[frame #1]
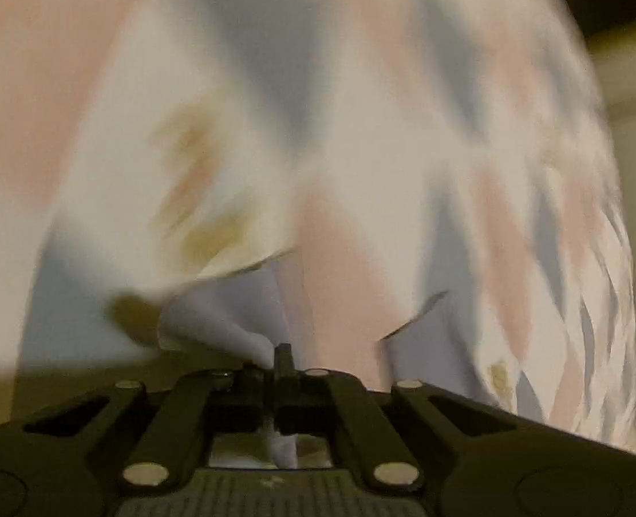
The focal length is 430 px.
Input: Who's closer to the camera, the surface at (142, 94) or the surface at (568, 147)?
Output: The surface at (142, 94)
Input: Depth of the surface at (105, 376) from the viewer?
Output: 13.6 cm
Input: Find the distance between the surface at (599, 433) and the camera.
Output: 68.5 cm
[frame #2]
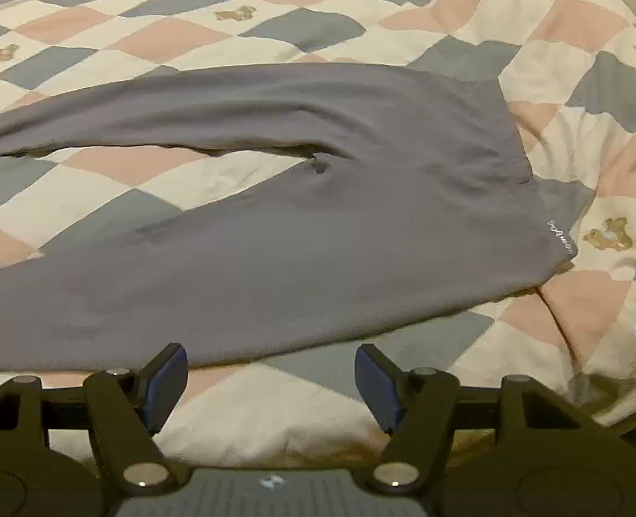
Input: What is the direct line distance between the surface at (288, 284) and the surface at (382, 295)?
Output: 9.1 cm
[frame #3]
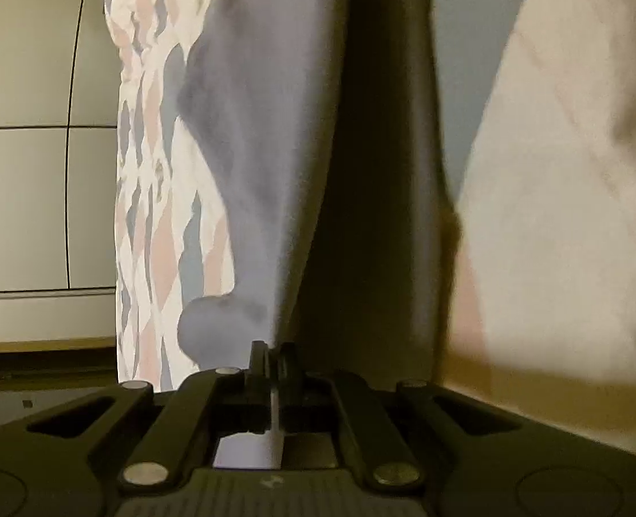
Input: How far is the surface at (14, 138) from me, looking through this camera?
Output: 168.7 cm
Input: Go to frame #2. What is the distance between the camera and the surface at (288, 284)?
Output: 40.9 cm
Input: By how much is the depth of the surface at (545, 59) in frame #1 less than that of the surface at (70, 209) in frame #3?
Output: 132.4 cm
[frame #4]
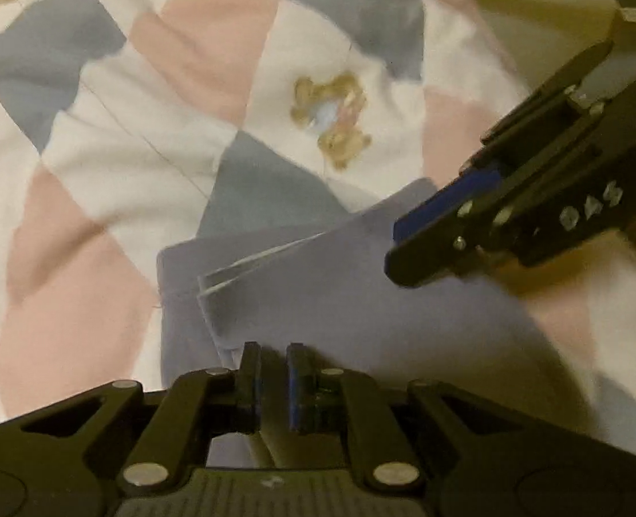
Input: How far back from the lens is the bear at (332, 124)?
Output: 25.7 cm
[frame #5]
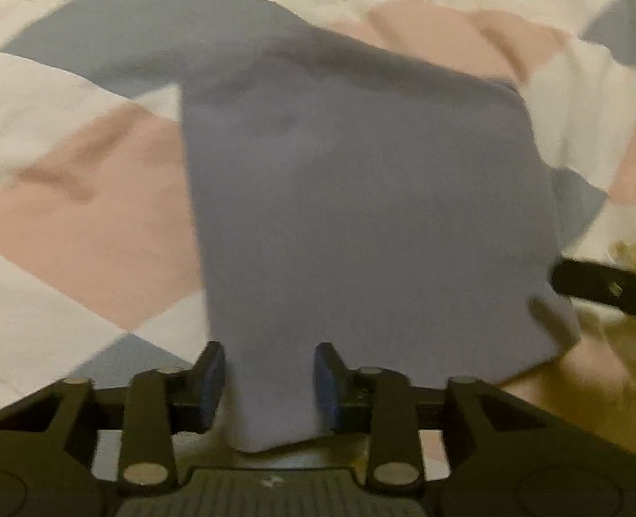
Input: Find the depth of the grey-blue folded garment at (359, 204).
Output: 19.1 cm
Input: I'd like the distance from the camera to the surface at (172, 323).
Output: 19.1 cm
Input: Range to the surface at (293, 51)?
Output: 20.4 cm
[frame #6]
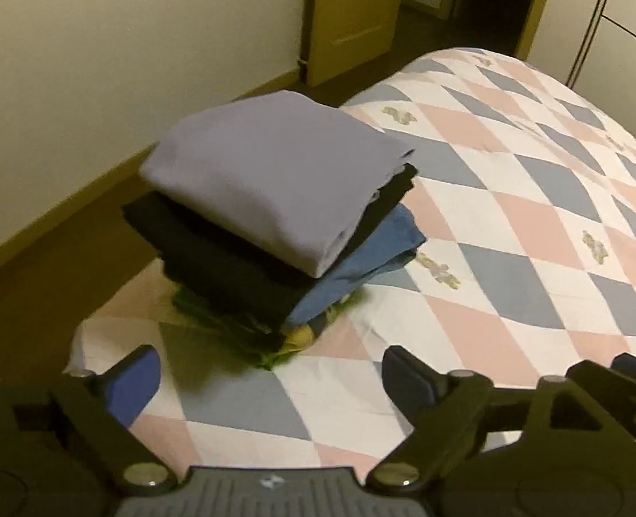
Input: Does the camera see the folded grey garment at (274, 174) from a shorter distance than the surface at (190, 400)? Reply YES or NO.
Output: YES
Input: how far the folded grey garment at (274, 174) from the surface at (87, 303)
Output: 106.7 cm
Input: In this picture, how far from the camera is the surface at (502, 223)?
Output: 70.6 cm
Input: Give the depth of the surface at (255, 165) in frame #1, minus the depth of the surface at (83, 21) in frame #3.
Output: -152.7 cm
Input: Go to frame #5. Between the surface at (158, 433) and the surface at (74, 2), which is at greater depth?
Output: The surface at (74, 2)
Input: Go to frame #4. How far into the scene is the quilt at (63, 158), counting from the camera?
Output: 22.2 cm
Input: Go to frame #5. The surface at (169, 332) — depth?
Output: 18.9 cm
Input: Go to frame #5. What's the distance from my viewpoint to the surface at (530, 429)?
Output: 7.5 cm
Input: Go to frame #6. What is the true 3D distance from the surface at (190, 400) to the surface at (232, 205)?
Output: 23.9 cm
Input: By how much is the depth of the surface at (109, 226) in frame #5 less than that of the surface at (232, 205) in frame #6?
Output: 16.1 cm
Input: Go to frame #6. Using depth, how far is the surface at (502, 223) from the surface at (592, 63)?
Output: 171.9 cm
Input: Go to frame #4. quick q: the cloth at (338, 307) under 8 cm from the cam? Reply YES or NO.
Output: NO
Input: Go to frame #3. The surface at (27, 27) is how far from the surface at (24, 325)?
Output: 160.6 cm
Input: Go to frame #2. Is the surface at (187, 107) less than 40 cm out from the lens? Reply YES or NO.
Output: NO
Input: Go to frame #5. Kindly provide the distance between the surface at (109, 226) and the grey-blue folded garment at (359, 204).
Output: 12.7 cm
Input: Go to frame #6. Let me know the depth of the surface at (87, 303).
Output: 117.8 cm
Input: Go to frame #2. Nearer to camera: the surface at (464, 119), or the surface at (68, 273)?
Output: The surface at (68, 273)
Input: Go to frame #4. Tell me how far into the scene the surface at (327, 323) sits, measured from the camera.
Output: 17.5 cm
